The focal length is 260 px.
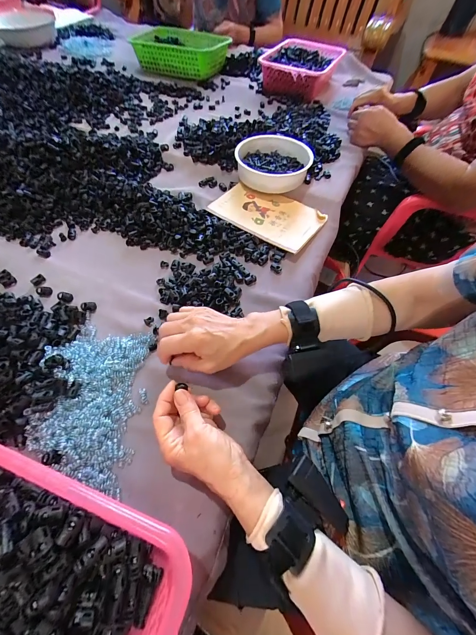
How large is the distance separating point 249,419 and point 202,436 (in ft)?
0.27

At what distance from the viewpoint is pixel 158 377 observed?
0.35 meters

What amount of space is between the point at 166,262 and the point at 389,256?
2.246 ft

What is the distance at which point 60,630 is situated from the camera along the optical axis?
0.685ft

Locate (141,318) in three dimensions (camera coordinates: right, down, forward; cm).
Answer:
(-14.7, 0.1, 39.8)

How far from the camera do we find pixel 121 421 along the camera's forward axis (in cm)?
32.0

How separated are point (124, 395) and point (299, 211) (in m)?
0.46

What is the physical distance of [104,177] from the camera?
535 mm

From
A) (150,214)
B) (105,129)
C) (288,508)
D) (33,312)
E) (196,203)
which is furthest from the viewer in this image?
(105,129)

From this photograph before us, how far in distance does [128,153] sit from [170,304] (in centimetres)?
42.4

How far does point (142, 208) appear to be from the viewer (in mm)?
485

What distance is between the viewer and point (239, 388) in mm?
346

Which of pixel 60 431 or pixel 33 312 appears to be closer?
pixel 60 431

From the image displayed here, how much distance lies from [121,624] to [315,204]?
0.65 meters

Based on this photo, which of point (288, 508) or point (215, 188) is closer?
point (288, 508)

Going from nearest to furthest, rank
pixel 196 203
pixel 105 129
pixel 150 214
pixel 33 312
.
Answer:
pixel 33 312 → pixel 150 214 → pixel 196 203 → pixel 105 129

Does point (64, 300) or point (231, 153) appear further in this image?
point (231, 153)

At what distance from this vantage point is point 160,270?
1.489ft

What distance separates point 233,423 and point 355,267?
0.71m

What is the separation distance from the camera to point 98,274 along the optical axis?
450 millimetres

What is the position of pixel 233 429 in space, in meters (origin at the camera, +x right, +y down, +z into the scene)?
(-0.005, 0.136, 0.318)

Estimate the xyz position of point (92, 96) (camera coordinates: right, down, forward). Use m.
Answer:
(-0.394, -0.600, 0.712)

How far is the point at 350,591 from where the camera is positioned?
208 mm
